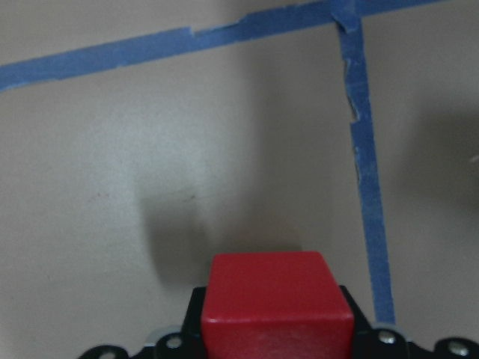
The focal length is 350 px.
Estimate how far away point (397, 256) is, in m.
0.168
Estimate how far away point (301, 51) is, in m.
0.145
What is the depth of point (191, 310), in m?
0.123
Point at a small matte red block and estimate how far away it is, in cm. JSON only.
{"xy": [277, 299], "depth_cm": 11.9}
